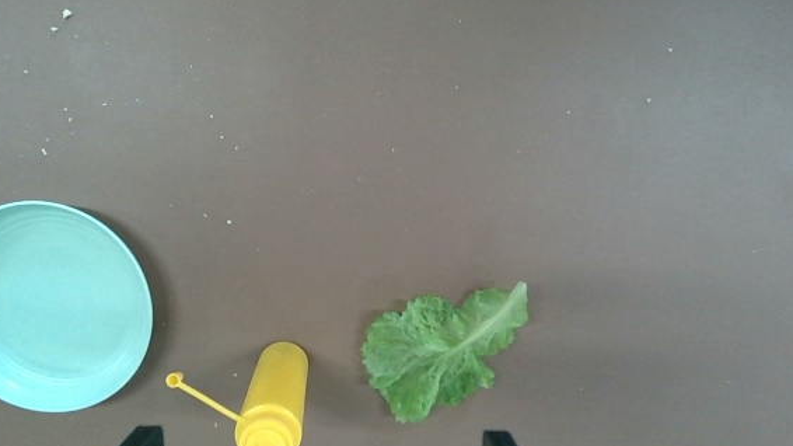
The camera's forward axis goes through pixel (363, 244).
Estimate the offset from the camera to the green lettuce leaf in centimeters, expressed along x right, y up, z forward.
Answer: 7.5, -10.0, 50.3
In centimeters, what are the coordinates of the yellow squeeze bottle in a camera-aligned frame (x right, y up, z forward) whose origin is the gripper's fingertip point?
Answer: -5.5, -5.4, 22.6
